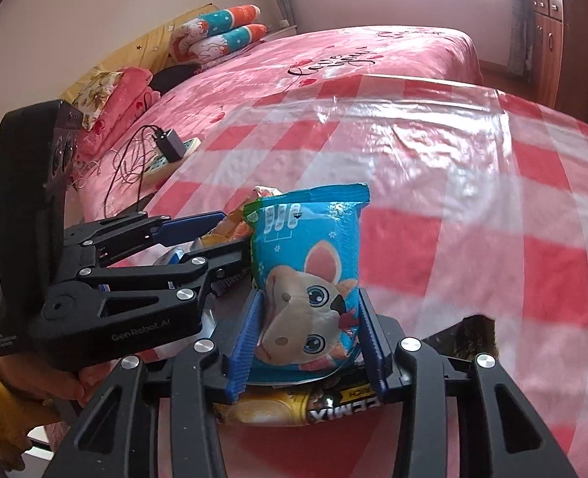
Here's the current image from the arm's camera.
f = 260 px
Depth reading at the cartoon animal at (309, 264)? It's 10.7 centimetres away.
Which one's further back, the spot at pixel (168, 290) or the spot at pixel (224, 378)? The spot at pixel (168, 290) is the farther one.
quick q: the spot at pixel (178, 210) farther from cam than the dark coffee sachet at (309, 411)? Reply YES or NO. YES
